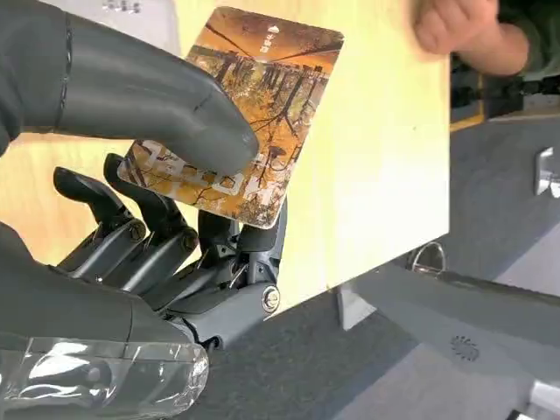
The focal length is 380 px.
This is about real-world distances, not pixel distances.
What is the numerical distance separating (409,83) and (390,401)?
6.473 feet

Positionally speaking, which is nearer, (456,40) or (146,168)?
(146,168)

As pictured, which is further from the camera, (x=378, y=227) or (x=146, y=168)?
(x=378, y=227)

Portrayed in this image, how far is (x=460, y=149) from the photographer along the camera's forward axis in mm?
2228

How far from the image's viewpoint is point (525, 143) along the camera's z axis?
287.2 cm

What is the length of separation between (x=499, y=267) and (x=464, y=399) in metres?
0.95

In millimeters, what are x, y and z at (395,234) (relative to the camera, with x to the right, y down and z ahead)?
(149, 33, 504)

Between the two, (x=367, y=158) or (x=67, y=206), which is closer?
(x=67, y=206)

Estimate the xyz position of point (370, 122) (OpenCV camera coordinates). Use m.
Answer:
(0.103, -0.100, 0.445)

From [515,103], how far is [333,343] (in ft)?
6.68

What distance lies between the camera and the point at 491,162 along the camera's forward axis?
252.5 centimetres

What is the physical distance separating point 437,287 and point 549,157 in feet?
7.64

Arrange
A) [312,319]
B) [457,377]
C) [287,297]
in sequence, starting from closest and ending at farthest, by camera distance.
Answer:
1. [287,297]
2. [312,319]
3. [457,377]

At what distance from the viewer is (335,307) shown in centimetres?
162.6

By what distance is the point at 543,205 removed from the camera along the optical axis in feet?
10.82

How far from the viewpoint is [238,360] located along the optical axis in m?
1.30

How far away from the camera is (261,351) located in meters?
1.37

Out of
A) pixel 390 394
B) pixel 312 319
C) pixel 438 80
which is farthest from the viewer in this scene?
pixel 390 394

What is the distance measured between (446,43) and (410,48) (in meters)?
0.04

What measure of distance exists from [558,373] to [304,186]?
1124mm

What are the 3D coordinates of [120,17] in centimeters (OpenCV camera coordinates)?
(-9.6, -11.6, 22.0)

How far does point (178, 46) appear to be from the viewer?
0.830ft

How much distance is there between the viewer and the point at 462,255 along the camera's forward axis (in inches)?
94.06
